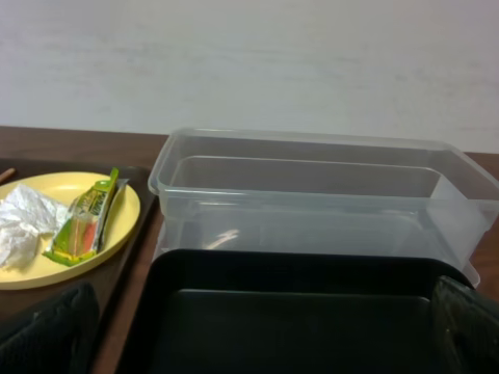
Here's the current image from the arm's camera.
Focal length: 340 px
Suppose the image is cut down the middle and the two halves trade places. Would the white tissue then sit in the left-hand half? No
Would a leftward sideways sweep of the gripper, in the camera's view, be the direction that could clip the white tissue? Yes
If the plate at pixel (62, 186) were pushed directly toward the centre of the photo, which way would it move in the image, right or left? Right
